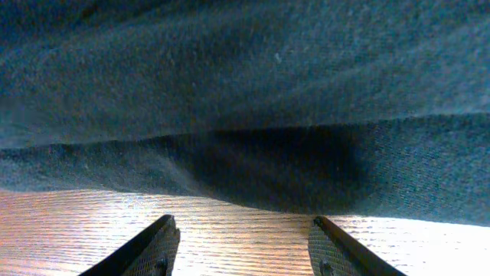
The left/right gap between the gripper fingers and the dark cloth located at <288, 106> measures 1.2 cm to the right.
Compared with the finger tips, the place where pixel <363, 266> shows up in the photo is lower.
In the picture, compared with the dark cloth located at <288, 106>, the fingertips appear lower.
